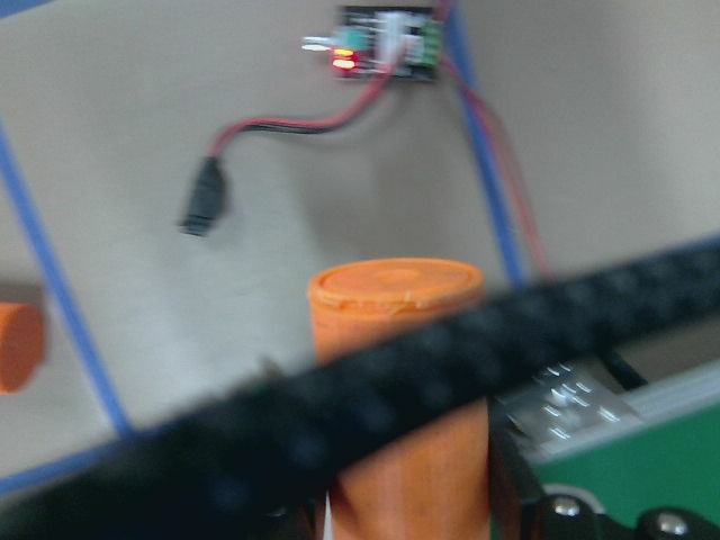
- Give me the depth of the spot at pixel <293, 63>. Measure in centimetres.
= 26.9
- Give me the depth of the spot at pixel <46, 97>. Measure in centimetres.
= 26.6
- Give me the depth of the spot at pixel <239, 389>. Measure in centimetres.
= 29.9
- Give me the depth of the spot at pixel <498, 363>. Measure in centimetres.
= 15.5
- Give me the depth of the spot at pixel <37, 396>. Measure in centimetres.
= 29.5
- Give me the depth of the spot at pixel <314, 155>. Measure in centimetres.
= 27.8
